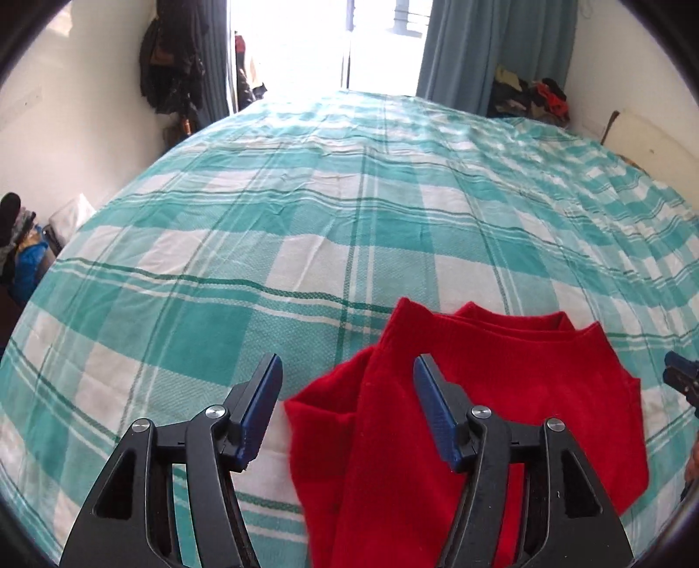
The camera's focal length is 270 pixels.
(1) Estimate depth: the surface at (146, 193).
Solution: Roughly 14.3 inches.
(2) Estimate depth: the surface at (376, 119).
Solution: Roughly 26.3 inches.
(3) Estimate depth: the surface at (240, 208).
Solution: Roughly 12.8 inches.
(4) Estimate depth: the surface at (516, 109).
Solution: Roughly 53.8 inches.
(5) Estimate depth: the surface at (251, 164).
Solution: Roughly 16.4 inches.
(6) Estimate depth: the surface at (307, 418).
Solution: Roughly 6.3 inches.
